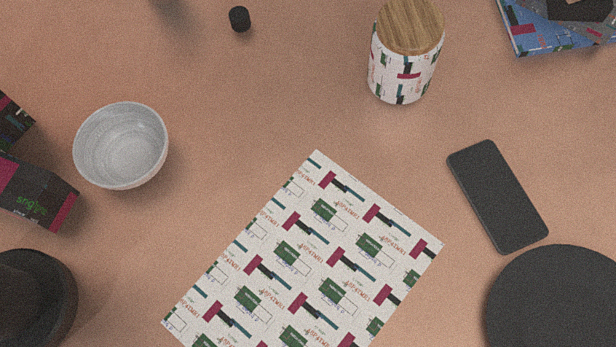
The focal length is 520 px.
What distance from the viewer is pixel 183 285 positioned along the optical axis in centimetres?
64.3

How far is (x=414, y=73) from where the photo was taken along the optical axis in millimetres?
647

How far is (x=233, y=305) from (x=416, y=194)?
0.273 metres

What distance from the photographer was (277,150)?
0.707m

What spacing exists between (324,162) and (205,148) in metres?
0.165

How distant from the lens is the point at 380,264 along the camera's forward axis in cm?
64.2

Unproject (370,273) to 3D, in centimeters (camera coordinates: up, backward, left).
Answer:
(-12.4, -63.9, -7.8)

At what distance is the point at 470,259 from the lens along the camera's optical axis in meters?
0.640

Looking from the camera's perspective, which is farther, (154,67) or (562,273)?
(154,67)

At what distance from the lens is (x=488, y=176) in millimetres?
671

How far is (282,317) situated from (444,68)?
16.31 inches

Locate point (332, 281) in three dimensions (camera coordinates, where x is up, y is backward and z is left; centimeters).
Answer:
(-13.4, -63.7, -3.0)

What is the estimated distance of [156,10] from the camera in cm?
80.4

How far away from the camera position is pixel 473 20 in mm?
773

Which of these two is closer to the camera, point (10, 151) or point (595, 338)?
point (595, 338)

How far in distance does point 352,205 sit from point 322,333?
165 millimetres

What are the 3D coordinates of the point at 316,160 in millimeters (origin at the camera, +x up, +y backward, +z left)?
(18, -699, -11)

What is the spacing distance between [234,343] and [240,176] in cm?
21.5

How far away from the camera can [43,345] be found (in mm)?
592

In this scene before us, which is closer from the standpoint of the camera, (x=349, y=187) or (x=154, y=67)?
(x=349, y=187)

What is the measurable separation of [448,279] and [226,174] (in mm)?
317
